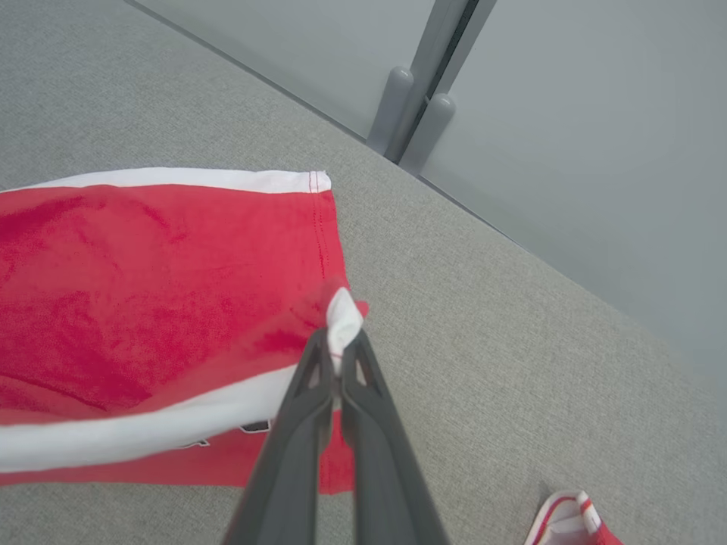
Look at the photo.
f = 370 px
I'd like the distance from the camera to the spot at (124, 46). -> 32.3 cm.
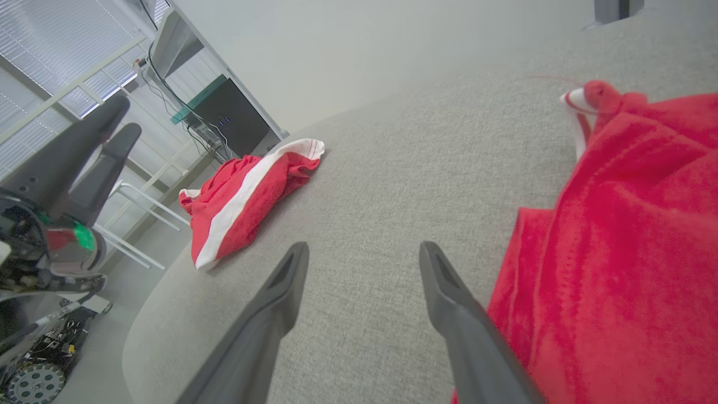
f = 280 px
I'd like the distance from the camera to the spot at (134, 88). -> 228.8 cm.
